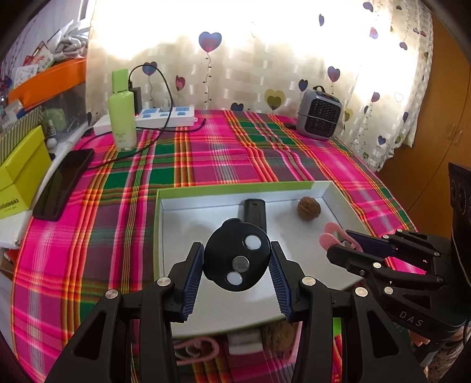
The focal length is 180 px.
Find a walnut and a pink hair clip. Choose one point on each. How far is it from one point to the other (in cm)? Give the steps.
Walnut: at (308, 208), depth ≈ 21.9 cm
Pink hair clip: at (331, 233), depth ≈ 15.1 cm
Offset across the image ≈ 2.1 cm
Depth offset = 21.9 - 15.1 = 6.8 cm
Distance = √(offset across the image² + depth offset²) = √(2.1² + 6.8²) = 7.1 cm
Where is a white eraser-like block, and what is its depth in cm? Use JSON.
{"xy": [246, 342], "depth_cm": 10.5}
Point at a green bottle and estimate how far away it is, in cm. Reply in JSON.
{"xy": [122, 110], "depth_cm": 23.1}
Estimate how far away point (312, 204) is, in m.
0.22
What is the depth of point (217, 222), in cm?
20.6
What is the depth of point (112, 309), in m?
0.05
